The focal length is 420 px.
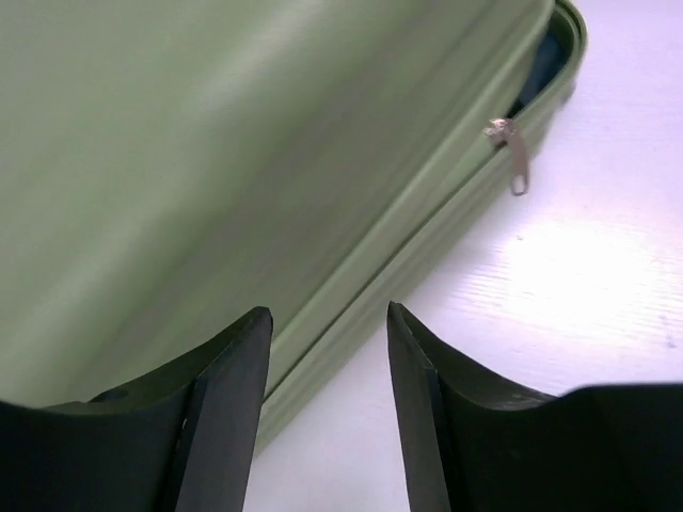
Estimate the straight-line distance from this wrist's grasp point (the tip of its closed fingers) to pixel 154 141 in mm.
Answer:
82

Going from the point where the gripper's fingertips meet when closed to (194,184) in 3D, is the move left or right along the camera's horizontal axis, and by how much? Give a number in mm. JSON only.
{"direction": "left", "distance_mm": 45}

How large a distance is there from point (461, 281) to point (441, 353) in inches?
9.75

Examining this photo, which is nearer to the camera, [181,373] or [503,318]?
[181,373]

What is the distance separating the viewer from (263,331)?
0.429ft

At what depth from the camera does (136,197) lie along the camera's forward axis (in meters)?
0.140

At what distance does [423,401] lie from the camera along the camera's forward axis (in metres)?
0.080

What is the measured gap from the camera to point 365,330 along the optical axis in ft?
1.017

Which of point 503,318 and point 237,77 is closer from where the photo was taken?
point 237,77

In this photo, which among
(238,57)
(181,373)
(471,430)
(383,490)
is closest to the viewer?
(471,430)

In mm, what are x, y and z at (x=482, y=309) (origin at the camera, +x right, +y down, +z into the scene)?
(110, 43, 320)

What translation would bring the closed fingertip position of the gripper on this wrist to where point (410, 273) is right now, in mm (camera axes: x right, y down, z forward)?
(56, -6, 154)

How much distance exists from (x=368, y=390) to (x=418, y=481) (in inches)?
9.62

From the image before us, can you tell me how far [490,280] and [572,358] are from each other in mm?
80

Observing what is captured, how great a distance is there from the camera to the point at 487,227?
338 mm

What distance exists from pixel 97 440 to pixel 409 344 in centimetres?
7.1

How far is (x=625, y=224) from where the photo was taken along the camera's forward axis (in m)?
0.312

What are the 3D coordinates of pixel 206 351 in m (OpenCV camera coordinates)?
(-0.032, 0.023, 0.097)

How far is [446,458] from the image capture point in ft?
0.208

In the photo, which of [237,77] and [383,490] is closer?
[237,77]

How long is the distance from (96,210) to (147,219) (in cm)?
1.7

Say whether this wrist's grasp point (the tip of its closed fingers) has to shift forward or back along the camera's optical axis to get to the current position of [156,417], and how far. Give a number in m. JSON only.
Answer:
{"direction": "back", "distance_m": 0.090}

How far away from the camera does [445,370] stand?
0.083 m

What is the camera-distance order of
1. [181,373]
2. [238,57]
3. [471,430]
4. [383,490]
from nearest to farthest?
1. [471,430]
2. [181,373]
3. [238,57]
4. [383,490]

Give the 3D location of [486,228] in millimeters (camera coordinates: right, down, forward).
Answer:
(118, -21, 338)

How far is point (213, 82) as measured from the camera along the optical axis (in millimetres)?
136

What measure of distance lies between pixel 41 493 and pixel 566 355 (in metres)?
0.324
